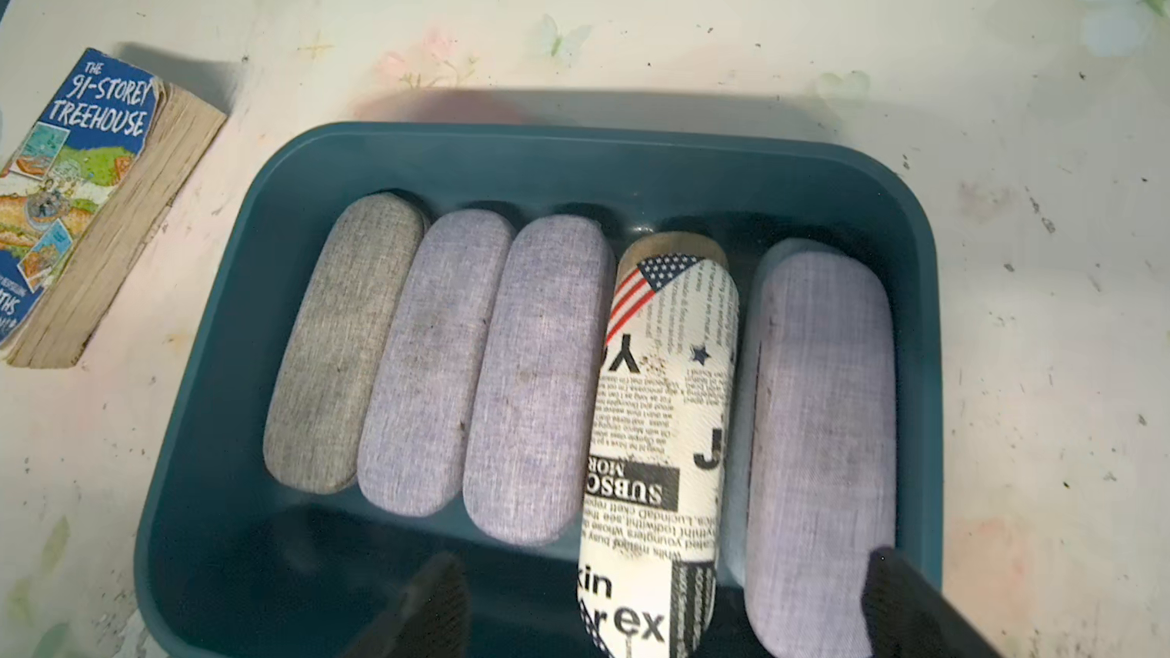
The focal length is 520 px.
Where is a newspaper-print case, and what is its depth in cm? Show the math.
Pixel: (660, 438)
Edges: (589, 446), (725, 458)
Span in pixels = √((725 - 589)² + (458 - 446)²) = 137 px
True span ≈ 5.9 cm
Depth = focal length × true span / span in pixels = 520 × 5.9 / 137 = 22.4 cm
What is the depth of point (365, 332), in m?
0.294
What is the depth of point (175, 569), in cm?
24.5
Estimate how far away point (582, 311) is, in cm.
27.6
